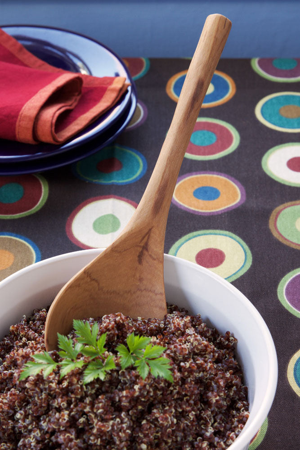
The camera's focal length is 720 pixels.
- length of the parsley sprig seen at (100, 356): 0.09 metres
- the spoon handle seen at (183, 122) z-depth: 0.52 metres
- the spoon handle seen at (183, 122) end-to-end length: 0.16 metres
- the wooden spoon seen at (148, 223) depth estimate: 0.50 metres
